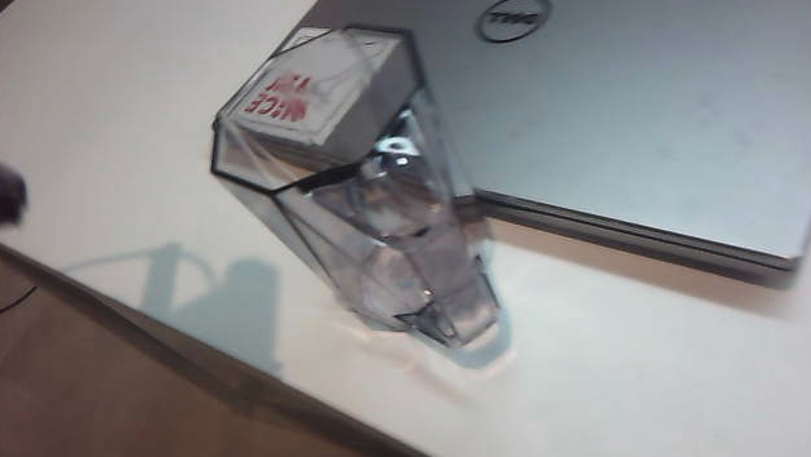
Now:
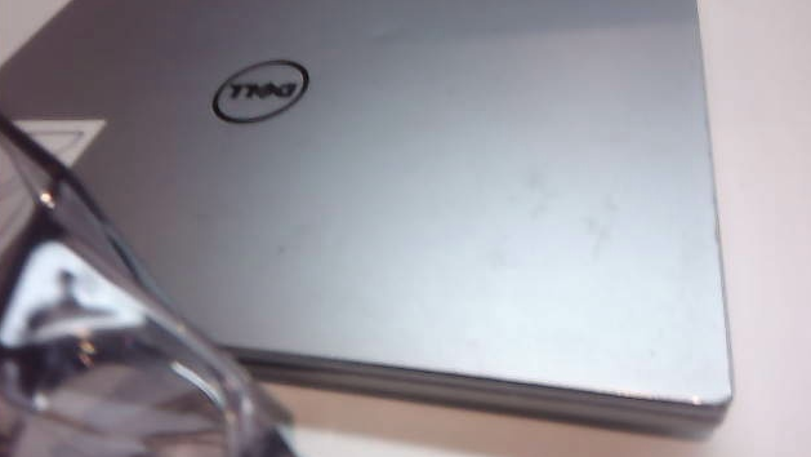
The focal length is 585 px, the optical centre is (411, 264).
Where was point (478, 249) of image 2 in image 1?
[653, 146]
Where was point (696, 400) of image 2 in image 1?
[780, 254]
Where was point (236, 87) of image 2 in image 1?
[494, 14]
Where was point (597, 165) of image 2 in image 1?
[763, 93]
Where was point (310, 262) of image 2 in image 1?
[532, 144]
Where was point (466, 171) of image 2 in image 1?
[658, 89]
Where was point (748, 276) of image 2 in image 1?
out of view
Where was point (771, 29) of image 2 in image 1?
out of view
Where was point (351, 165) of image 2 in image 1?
[571, 79]
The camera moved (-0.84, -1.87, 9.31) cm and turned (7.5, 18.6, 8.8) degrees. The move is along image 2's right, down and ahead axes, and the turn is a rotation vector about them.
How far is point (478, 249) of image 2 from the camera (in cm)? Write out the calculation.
In image 1: (653, 146)
Lens distortion: small
Without the rotation = (653, 146) rotated by (-7.5, -18.6, -8.8) degrees = (436, 211)
Shift in x = 436 − 478 = -42 px
Pixels from centre = 436 − 411 = 25 px
Depth = (focal length × move right − pixels from centre × move ahead) ÷ shift = (585 × (-0.84) − 25 × 9.31) ÷ (-42) = (-491.4 − 232.75) ÷ (-42) = -724.15 ÷ (-42) = 17.2 cm
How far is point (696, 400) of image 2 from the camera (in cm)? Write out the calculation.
In image 1: (780, 254)
Lens distortion: small
Without the rotation = (780, 254) rotated by (-7.5, -18.6, -8.8) degrees = (554, 292)
Shift in x = 554 − 696 = -142 px
Pixels from centre = 554 − 411 = 143 px
Depth = (focal length × move right − pixels from centre × move ahead) ÷ shift = (585 × (-0.84) − 143 × 9.31) ÷ (-142) = (-491.4 − 1331.33) ÷ (-142) = -1822.73 ÷ (-142) = 12.8 cm
